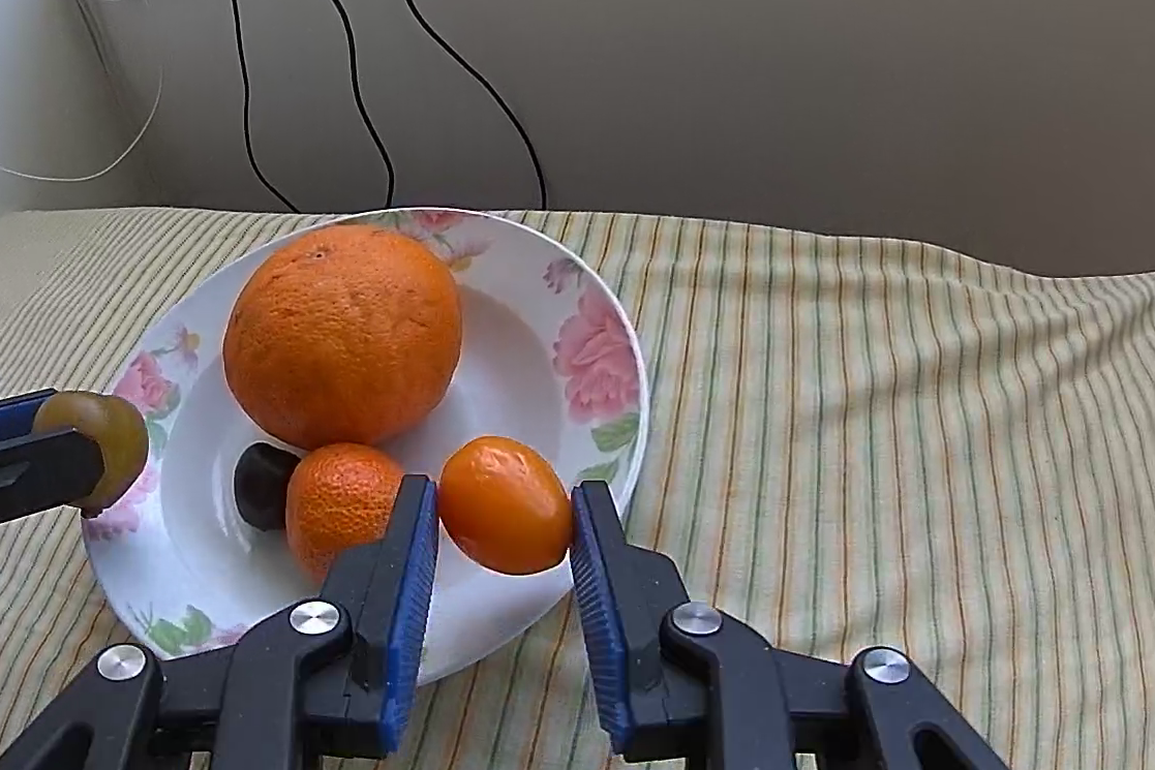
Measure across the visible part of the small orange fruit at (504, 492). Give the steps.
Actual size ≈ 2.5 cm
Edges: (504, 438), (504, 573)
Size in the image = 573 − 438 = 135 px
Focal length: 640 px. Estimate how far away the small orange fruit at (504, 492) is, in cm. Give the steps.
Depth = focal length × actual size / size in the image = 640 × 2.5 / 135 = 11.9 cm
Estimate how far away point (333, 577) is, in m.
0.090
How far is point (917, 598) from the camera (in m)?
0.135
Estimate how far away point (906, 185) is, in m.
0.353
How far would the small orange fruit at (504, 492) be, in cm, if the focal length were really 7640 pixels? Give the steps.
Depth = focal length × actual size / size in the image = 7640 × 2.5 / 135 = 141.5 cm
